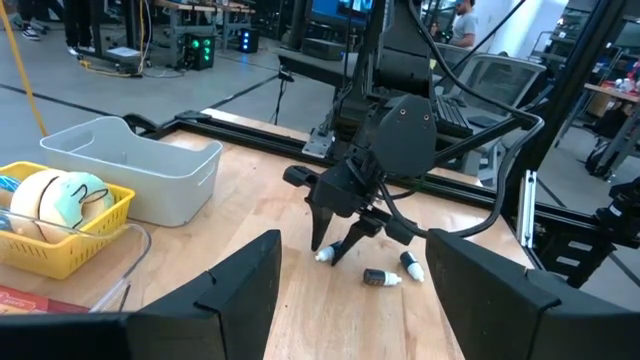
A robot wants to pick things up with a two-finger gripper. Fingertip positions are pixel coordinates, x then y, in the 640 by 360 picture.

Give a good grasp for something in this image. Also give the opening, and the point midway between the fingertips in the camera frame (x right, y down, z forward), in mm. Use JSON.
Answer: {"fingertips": [[377, 267], [380, 296]], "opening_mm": 52, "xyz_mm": [73, 128, 419]}

